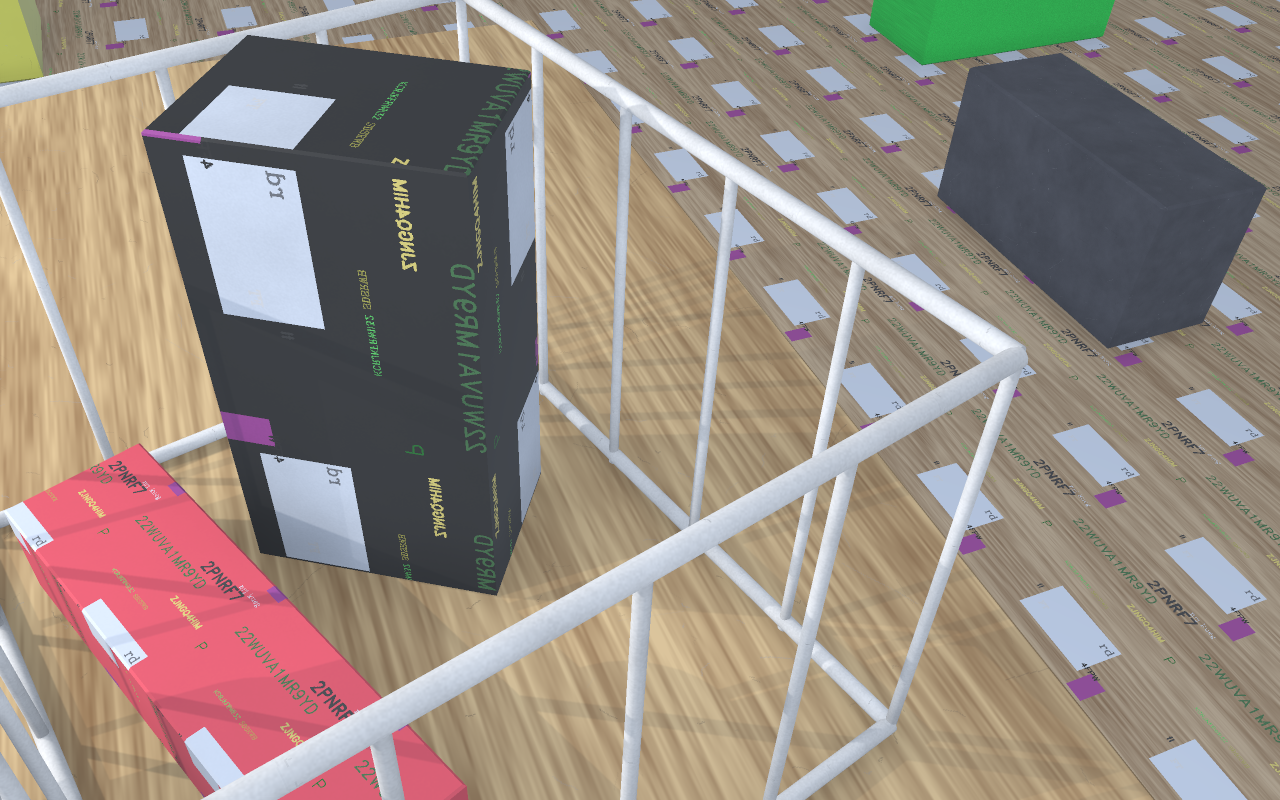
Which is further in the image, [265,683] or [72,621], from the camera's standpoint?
[72,621]

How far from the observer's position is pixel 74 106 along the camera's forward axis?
2.157ft

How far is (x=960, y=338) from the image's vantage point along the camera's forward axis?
5.393 ft

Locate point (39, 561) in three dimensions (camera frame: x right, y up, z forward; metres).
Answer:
(-0.196, -0.053, 0.363)

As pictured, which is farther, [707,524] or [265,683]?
[265,683]

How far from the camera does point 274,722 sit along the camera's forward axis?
0.316m

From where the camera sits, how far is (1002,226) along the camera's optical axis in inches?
70.55

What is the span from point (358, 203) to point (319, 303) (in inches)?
1.58

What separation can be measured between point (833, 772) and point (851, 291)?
15.5cm

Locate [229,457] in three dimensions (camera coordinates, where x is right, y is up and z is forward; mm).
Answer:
(-165, -23, 449)

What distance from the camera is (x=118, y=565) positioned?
0.356 meters

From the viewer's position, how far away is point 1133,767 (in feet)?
3.703

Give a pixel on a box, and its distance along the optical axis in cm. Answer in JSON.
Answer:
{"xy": [364, 299], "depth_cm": 32.1}

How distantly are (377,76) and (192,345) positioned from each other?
8.85 inches

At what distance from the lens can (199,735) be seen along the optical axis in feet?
1.025

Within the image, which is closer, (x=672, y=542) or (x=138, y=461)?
(x=672, y=542)

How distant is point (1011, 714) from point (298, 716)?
0.755ft

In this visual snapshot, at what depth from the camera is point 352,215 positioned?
302 millimetres
